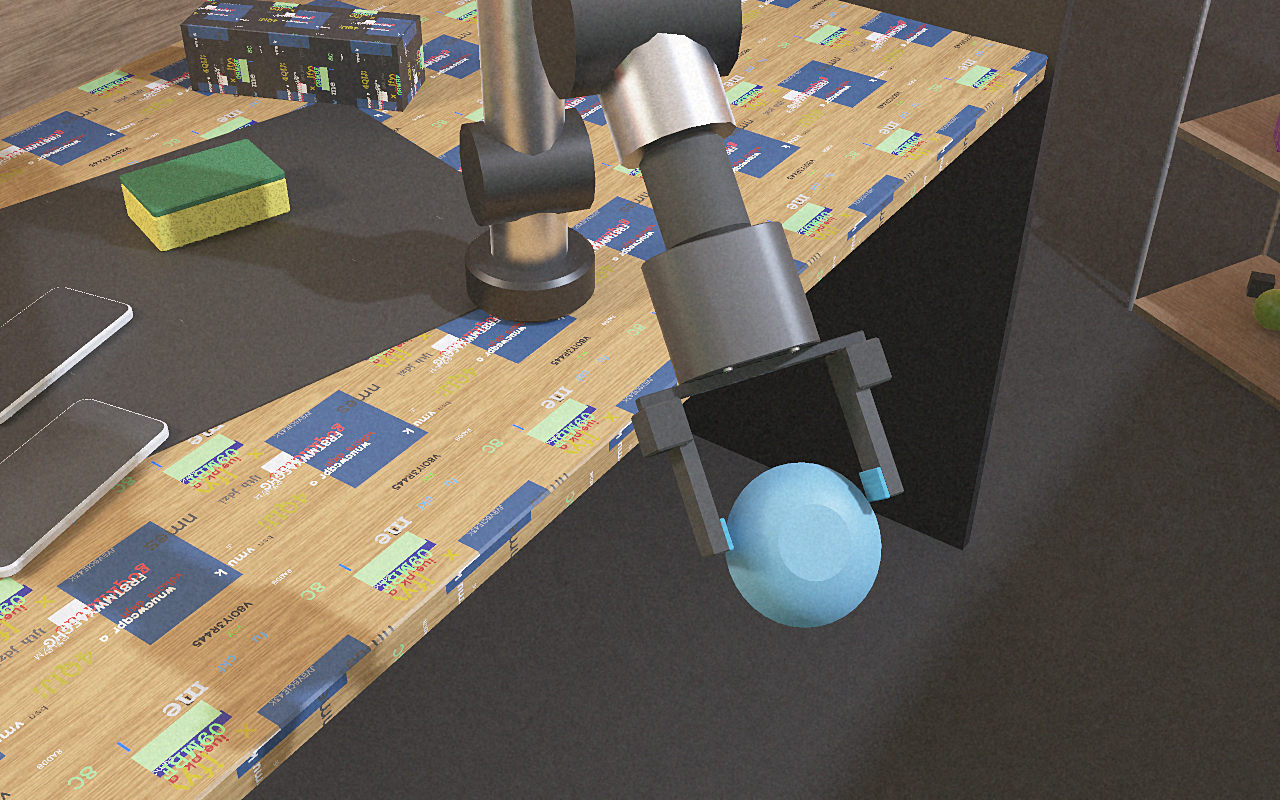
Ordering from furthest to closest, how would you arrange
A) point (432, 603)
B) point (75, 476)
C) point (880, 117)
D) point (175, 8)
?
point (175, 8) > point (880, 117) > point (75, 476) > point (432, 603)

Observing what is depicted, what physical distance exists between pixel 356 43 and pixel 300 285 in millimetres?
315

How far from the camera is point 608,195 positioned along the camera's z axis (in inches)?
50.46

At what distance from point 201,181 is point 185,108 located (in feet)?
0.74

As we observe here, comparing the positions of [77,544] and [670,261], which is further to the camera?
[77,544]

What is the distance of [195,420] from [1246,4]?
3011 millimetres

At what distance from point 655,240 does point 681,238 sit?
0.53 metres

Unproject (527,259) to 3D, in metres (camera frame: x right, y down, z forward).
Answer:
(-0.083, -0.104, 1.110)

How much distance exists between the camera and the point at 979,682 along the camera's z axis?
1.75 meters

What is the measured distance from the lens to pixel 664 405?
68.0cm

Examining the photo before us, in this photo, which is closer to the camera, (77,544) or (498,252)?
(77,544)

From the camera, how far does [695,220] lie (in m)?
0.69

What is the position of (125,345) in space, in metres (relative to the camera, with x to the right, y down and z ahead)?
(-0.376, -0.040, 1.094)

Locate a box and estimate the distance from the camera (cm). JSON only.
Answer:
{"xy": [305, 53], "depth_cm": 138.5}

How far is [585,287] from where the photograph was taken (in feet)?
3.71

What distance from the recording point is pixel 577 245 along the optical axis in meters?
1.15

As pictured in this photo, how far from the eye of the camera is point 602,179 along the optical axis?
1304 mm

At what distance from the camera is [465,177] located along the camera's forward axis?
1.11 metres
